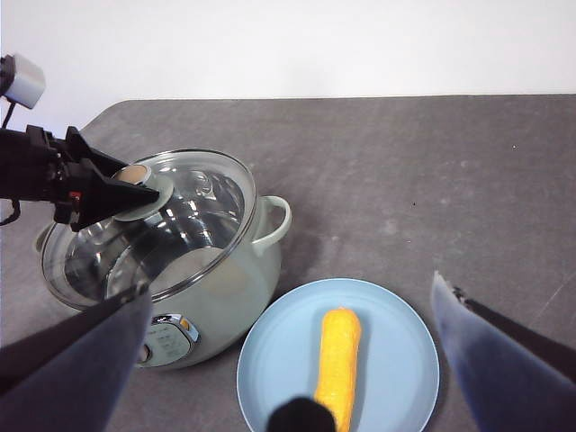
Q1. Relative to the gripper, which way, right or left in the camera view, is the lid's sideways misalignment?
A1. left

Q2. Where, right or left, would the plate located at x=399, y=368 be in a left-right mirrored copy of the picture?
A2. left

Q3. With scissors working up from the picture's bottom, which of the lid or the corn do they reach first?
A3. the corn

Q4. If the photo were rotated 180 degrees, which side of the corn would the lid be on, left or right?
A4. right

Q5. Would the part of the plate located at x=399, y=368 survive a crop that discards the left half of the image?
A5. yes

